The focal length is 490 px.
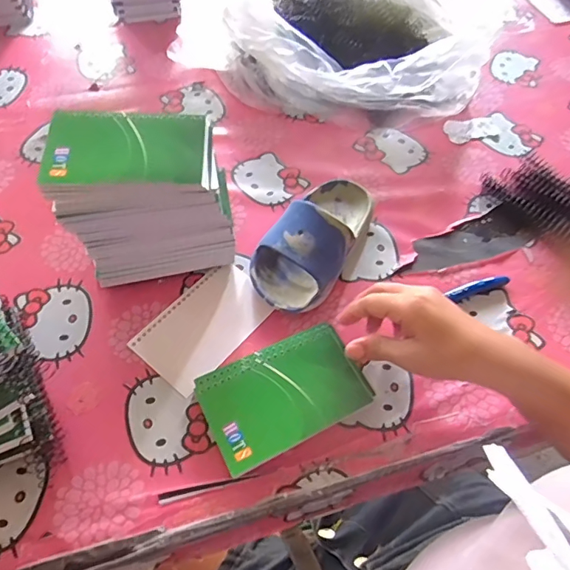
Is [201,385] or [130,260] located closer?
[201,385]

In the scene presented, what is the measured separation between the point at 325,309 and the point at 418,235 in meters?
0.144

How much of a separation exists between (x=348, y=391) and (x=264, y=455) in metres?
0.088

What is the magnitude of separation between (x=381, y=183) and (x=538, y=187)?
0.590 feet

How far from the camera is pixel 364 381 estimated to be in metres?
0.429

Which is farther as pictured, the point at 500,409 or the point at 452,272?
the point at 452,272

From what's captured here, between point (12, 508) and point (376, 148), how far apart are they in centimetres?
52.7

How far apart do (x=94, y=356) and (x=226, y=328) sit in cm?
12.2

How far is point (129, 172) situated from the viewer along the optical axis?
40.2 cm

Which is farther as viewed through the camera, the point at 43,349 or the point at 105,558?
the point at 43,349

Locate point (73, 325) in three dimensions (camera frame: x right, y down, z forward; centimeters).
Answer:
(-20.0, 3.8, 46.1)

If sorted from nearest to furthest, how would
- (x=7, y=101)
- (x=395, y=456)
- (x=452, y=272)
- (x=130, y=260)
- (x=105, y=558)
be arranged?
(x=105, y=558) < (x=395, y=456) < (x=130, y=260) < (x=452, y=272) < (x=7, y=101)

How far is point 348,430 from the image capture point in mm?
421

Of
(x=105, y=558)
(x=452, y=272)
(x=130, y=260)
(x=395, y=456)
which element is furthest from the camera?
(x=452, y=272)

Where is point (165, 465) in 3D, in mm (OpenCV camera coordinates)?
(-98, 147, 398)

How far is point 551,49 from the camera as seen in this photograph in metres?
0.755

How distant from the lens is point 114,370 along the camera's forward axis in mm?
440

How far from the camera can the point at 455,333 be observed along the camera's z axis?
0.367 m

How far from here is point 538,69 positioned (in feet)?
2.365

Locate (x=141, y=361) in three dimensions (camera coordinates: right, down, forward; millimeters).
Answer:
(-131, 70, 446)

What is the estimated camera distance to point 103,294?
1.576 ft

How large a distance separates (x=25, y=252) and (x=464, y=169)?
508mm

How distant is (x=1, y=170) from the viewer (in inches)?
22.13
